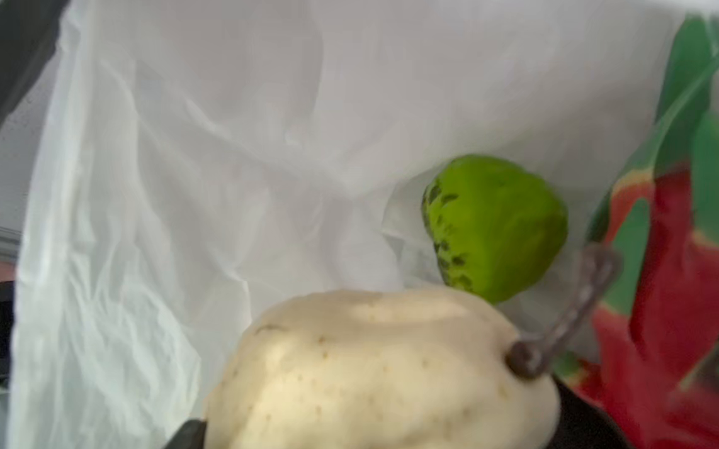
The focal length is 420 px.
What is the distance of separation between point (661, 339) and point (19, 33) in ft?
0.64

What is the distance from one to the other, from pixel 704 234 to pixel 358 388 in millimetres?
130

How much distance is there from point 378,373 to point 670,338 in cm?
11.9

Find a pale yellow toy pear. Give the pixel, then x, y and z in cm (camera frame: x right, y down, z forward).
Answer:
(360, 361), at (0.0, 2.2, 7.3)

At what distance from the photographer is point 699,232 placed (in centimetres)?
14.0

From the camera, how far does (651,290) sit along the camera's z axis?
148mm

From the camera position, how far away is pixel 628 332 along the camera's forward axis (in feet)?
0.50

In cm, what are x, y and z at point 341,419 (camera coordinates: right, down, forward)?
(-0.3, 2.9, 7.0)

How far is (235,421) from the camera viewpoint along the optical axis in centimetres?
7.7

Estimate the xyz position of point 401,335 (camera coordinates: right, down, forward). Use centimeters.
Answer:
(0.7, 1.8, 7.7)

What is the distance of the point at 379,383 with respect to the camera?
0.07 metres

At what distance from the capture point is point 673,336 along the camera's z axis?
5.56 inches

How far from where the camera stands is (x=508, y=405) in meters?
0.07

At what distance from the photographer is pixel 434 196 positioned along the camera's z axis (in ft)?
0.60

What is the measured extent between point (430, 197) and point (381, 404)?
125 millimetres
